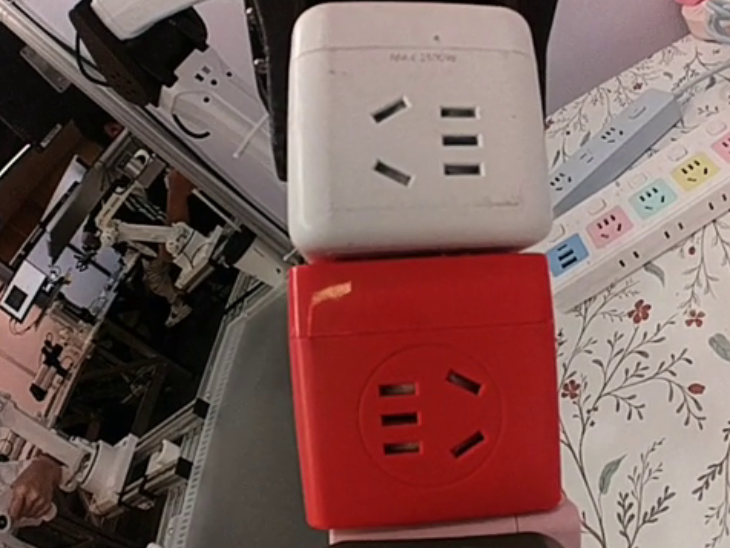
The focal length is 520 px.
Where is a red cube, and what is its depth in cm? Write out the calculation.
Location: (424, 355)
Opposite edges: (417, 258), (433, 523)
Apparent span = sqrt((433 - 417)^2 + (523 - 258)^2) = 265 px
Real span: about 5.6 cm
Distance from the camera = focal length * real span / apparent span = 520 * 5.6 / 265 = 11.0 cm
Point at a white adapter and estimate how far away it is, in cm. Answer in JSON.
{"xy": [417, 129], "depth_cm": 10.1}
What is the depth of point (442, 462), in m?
0.107
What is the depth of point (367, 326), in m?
0.105
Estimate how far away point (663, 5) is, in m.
0.548
